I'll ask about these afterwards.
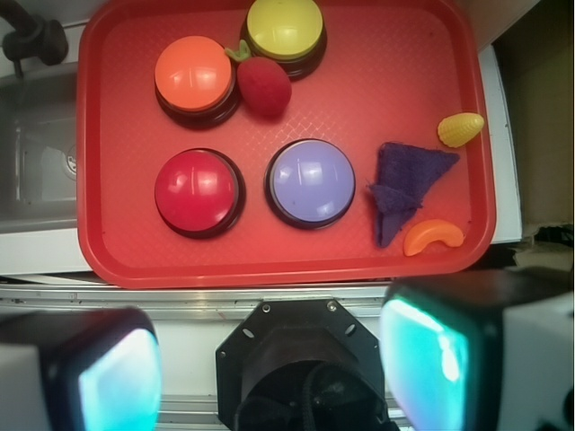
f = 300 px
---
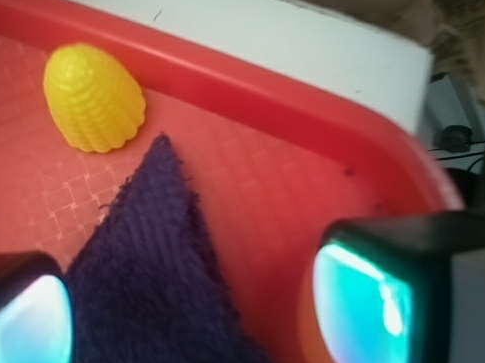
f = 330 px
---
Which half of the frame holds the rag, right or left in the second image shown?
Left.
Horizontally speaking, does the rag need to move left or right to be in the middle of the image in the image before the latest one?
Left.
